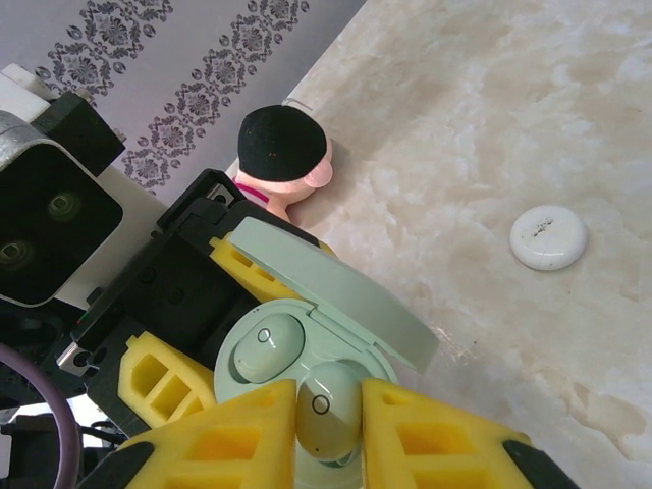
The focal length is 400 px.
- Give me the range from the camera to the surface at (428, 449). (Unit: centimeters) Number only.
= 7.3
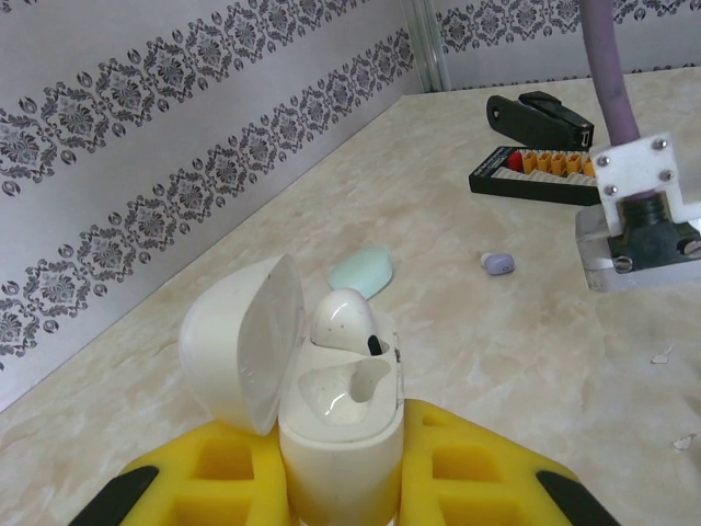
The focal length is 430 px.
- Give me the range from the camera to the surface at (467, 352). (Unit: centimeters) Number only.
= 29.5
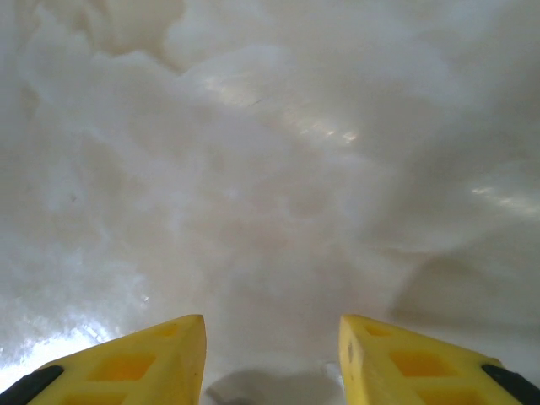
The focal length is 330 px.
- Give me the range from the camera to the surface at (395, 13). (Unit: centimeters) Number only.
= 7.8
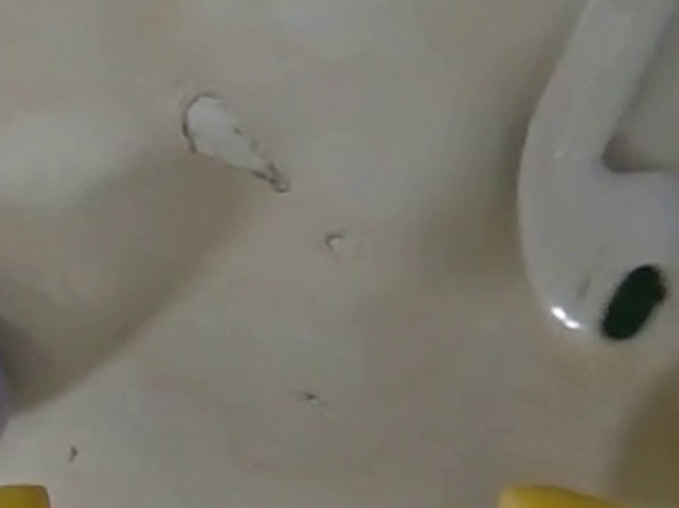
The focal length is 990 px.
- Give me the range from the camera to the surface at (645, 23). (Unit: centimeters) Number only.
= 8.2
